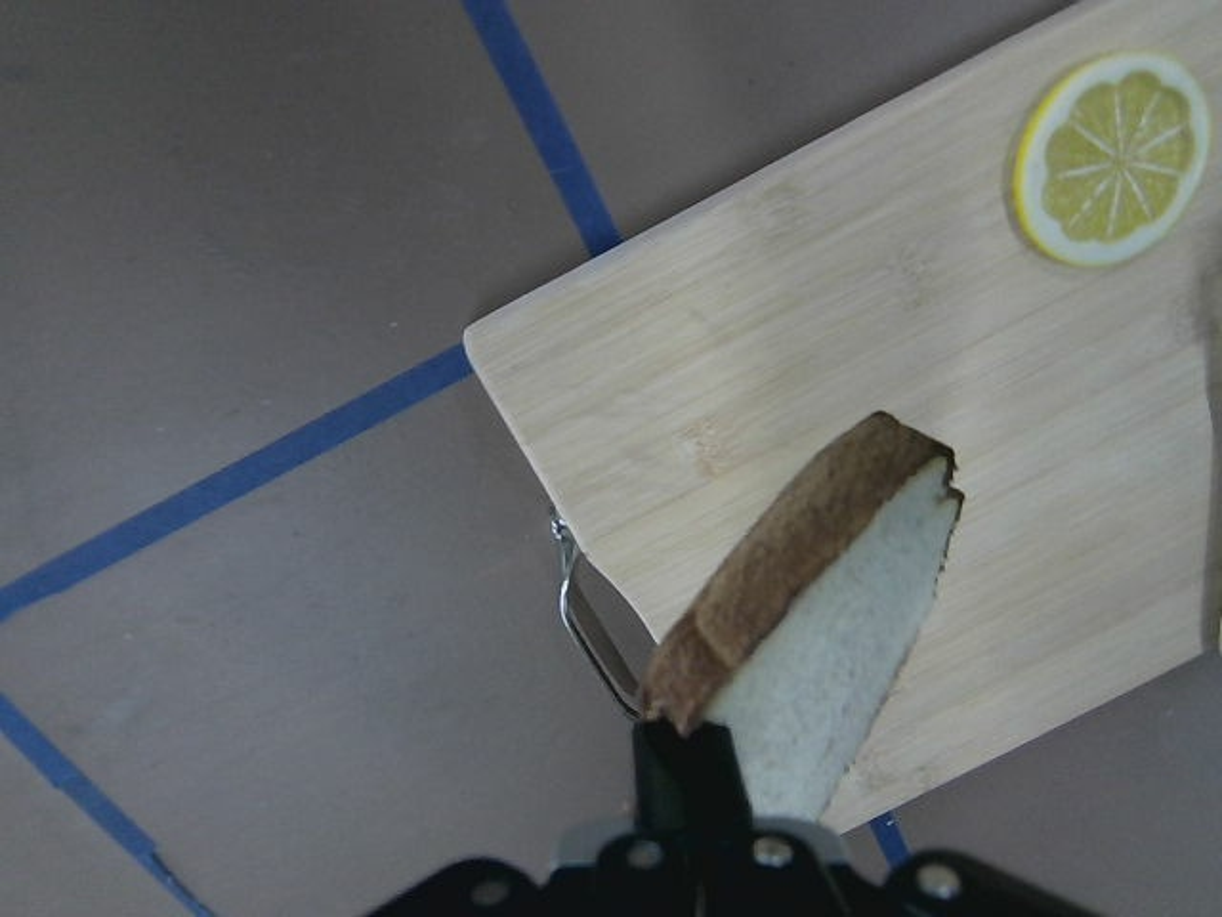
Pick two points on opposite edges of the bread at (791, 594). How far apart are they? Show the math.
True size ≈ 4.1 cm
Endpoints: (727, 557), (902, 659)
Size in pixels = √((902 − 727)² + (659 − 557)²) = 203 px
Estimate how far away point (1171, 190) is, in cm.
25.4
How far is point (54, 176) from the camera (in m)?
0.224
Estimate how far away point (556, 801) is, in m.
0.332
